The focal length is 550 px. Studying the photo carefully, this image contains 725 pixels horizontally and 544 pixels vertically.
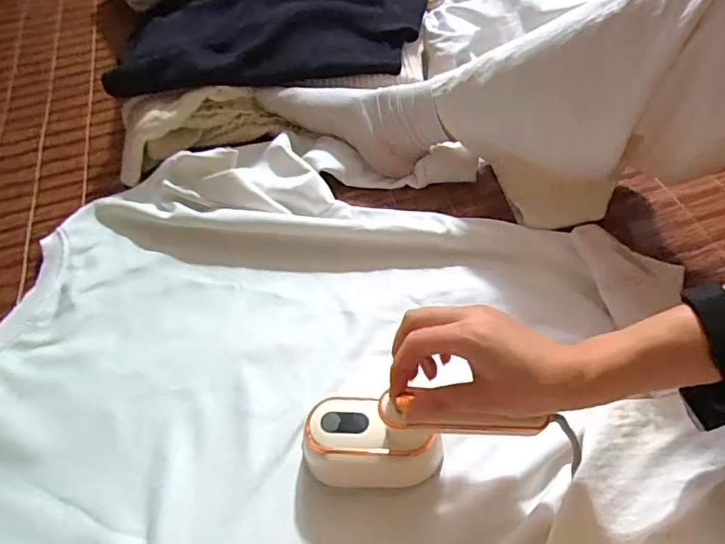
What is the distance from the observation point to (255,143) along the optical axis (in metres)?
0.723

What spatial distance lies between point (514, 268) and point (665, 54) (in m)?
0.241

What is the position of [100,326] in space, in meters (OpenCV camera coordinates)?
(-0.267, 0.055, 0.588)

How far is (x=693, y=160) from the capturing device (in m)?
0.468

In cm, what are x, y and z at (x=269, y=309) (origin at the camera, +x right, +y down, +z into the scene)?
(-9.6, 3.8, 58.6)

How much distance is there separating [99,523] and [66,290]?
0.256m

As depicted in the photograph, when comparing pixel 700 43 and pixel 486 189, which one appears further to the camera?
pixel 486 189

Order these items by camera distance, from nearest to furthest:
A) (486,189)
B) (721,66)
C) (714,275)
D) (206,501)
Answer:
1. (721,66)
2. (206,501)
3. (714,275)
4. (486,189)

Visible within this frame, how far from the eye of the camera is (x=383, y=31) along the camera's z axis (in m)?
0.703

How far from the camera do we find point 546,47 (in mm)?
501

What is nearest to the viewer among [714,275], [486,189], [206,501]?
[206,501]

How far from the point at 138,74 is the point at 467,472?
58.2cm

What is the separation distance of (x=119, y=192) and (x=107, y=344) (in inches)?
9.06

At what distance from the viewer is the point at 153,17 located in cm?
75.9

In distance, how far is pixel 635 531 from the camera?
0.404 metres

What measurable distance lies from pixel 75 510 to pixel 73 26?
83.6cm

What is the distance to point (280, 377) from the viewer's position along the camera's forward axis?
0.536 meters

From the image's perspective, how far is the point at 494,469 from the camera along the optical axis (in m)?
0.456

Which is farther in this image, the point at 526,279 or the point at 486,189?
the point at 486,189

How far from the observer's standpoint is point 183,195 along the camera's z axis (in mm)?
652

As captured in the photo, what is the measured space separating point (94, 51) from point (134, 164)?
358 mm

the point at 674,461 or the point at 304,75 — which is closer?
the point at 674,461

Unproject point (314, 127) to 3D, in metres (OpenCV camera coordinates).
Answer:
(-0.061, -0.189, 0.711)
